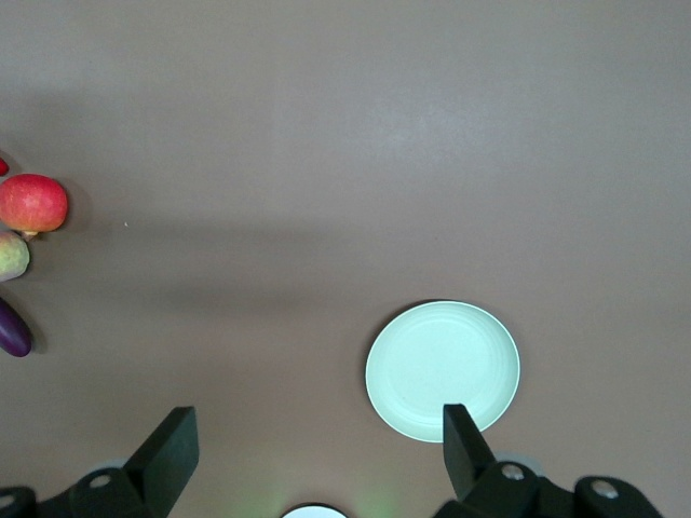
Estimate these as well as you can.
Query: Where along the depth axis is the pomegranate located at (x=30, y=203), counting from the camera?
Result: 52.4 cm
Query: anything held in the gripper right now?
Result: No, nothing in its grip
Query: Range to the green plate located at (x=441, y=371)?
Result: 62.6 cm
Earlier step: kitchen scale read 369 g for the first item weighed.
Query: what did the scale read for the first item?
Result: 369 g
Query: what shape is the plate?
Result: The plate is round.
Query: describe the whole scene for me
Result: A plain grey-brown surface with a pale mint-green plate right of center, partly overlapped by a dark gripper finger. Along the left edge are a red pomegranate-like fruit, a pale green and purplish round item, a dark purple eggplant-like item and a bit of something red. Two black gripper fingers come in from the bottom, with part of a white object between them.
